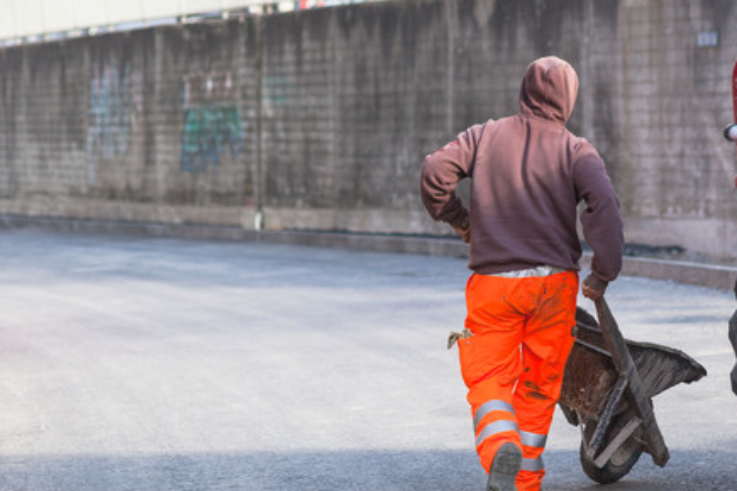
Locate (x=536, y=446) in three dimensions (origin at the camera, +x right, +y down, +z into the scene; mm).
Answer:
(654, 783, 11328)

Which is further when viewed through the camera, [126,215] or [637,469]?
[126,215]

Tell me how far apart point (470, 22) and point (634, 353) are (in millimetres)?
25974

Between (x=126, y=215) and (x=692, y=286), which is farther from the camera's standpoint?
(x=126, y=215)

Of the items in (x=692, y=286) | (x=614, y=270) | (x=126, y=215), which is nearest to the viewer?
(x=614, y=270)

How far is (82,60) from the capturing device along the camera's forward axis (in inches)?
2080

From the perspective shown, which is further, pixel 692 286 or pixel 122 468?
pixel 692 286

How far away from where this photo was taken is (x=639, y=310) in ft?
80.0

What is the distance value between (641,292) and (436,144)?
38.9 ft

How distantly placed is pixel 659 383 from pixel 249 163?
3275cm

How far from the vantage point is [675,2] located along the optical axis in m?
32.0

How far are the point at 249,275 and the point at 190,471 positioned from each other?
1883cm

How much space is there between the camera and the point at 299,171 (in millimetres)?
43094

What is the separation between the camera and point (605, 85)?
33801 millimetres

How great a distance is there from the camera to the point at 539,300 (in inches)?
445

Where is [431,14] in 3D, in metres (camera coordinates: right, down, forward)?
(0.84, -3.12, 39.16)

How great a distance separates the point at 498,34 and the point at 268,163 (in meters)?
7.94

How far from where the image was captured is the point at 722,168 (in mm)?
30850

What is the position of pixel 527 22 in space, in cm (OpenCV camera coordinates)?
(197, -276, 3601)

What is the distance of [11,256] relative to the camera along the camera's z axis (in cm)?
4040

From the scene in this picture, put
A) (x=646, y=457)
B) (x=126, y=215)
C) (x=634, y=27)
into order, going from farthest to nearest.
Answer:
(x=126, y=215) > (x=634, y=27) > (x=646, y=457)

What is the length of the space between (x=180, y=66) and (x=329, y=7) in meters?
6.39

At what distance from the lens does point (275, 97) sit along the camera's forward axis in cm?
4403
